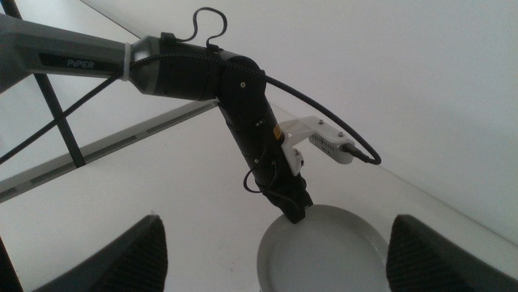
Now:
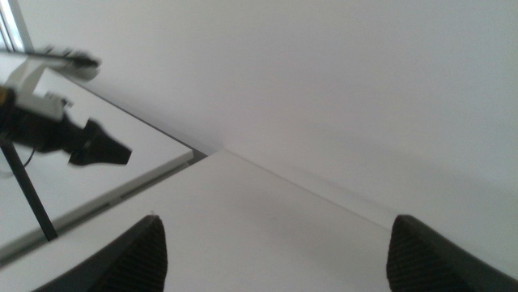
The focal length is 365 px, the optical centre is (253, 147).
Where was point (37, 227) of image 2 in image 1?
[67, 153]
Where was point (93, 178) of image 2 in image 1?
[121, 110]
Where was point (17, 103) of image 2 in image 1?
moved
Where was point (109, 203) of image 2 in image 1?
[136, 137]
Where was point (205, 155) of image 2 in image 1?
hidden
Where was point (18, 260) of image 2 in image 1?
[48, 182]
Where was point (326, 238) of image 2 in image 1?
[349, 189]
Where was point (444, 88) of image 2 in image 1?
[501, 41]
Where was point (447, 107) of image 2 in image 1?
[500, 62]
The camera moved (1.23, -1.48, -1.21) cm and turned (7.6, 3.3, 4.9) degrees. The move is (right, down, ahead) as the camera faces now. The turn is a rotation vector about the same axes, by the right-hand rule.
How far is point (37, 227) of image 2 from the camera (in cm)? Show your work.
Same point in image 1: (67, 153)
Lens distortion: small
Corrected for the turn = (67, 153) rotated by (-7.6, -3.3, -4.9) degrees = (40, 220)
Shift in y = 220 - 227 = -7 px, too small to triangulate
Depth: about 72.4 cm
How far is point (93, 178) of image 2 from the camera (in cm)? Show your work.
Same point in image 1: (121, 110)
Lens distortion: small
Corrected for the turn = (121, 110) rotated by (-7.6, -3.3, -4.9) degrees = (96, 171)
Shift in y = 171 - 178 = -7 px, too small to triangulate
Depth: about 86.3 cm
